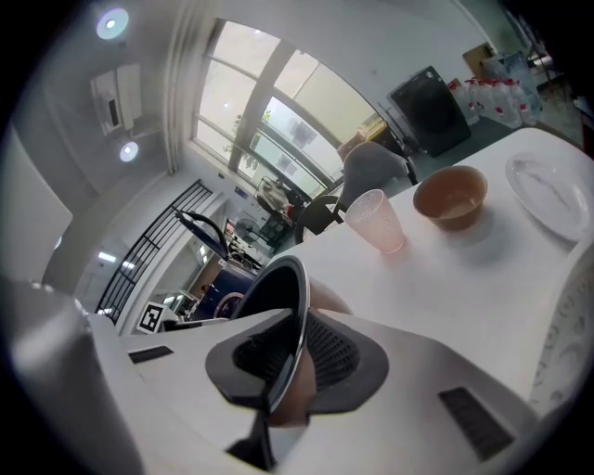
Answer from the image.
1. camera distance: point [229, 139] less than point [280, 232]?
yes
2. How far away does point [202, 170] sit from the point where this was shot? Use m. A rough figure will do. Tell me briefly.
Point [202, 170] sits 5.0m from the camera.
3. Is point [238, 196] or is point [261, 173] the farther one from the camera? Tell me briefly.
Of point [238, 196] and point [261, 173], the one farther from the camera is point [238, 196].
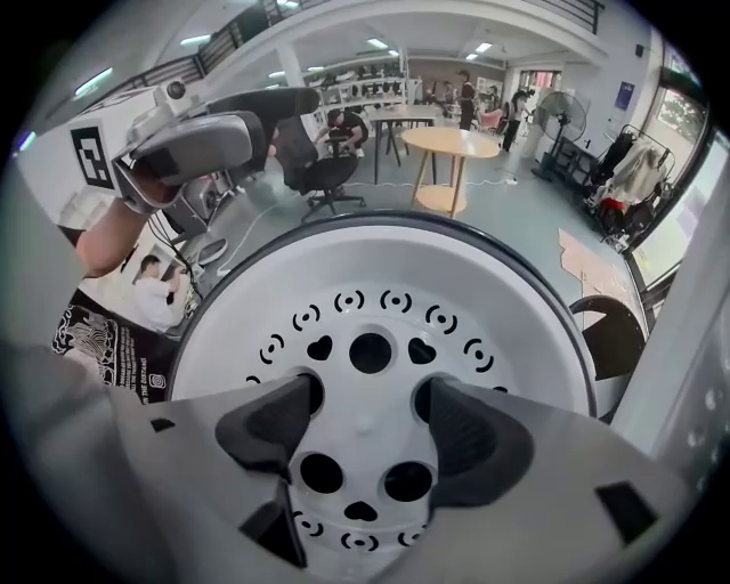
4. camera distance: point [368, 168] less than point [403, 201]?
no
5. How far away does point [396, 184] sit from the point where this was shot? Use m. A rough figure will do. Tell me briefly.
Point [396, 184] sits 2.3m from the camera.
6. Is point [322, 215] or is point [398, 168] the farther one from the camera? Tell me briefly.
Of point [322, 215] and point [398, 168], the one farther from the camera is point [398, 168].
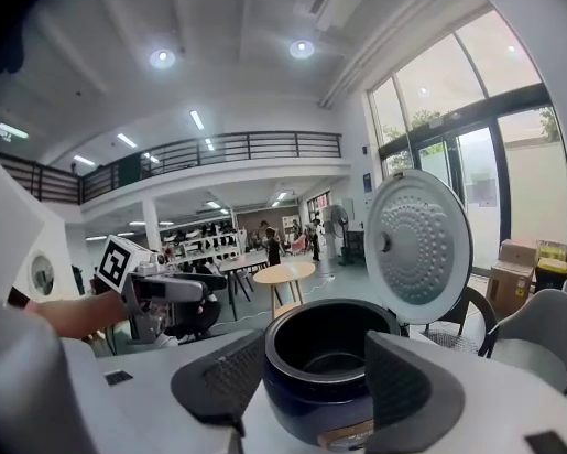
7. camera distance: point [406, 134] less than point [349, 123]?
yes
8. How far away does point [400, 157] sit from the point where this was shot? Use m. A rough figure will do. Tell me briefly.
Point [400, 157] sits 3.9m from the camera.
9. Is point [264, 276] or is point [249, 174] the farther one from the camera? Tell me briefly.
Of point [264, 276] and point [249, 174], the one farther from the camera is point [249, 174].
